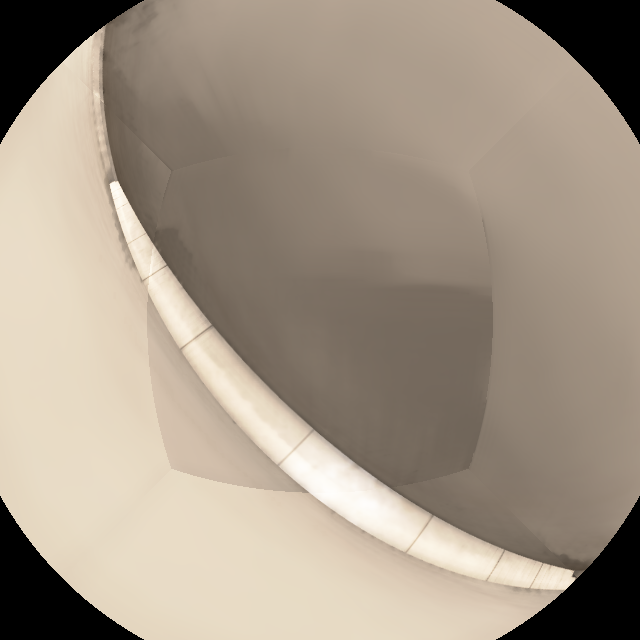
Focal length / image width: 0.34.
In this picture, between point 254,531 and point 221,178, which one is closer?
point 254,531

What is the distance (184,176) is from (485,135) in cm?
29.2

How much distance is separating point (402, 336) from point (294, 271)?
8.8cm

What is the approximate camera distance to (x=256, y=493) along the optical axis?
9.8cm

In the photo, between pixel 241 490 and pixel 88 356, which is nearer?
pixel 88 356

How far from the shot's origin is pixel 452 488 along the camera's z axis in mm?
191

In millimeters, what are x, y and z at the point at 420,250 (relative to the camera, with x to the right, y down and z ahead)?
(43, -30, 85)

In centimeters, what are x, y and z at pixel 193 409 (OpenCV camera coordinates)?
(-10.2, 7.2, 14.8)

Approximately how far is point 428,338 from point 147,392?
0.471 ft

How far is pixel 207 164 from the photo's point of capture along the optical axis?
5.86 inches

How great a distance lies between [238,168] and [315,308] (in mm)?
124

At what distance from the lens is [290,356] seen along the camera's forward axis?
26.8 centimetres

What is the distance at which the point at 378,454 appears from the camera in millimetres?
280

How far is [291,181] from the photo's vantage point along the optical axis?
107 mm

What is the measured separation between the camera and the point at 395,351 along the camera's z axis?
0.13 metres

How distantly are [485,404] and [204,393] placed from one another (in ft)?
1.24

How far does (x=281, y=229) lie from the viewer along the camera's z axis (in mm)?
139

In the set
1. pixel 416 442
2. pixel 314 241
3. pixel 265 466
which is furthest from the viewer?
pixel 265 466

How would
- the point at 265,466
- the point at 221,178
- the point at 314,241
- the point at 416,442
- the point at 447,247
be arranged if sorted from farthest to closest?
the point at 265,466 → the point at 416,442 → the point at 221,178 → the point at 314,241 → the point at 447,247

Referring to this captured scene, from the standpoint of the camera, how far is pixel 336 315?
15.4cm

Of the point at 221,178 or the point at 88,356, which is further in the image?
the point at 221,178

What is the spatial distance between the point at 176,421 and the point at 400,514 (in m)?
0.55

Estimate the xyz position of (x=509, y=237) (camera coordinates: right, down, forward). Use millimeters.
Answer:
(68, -29, 54)
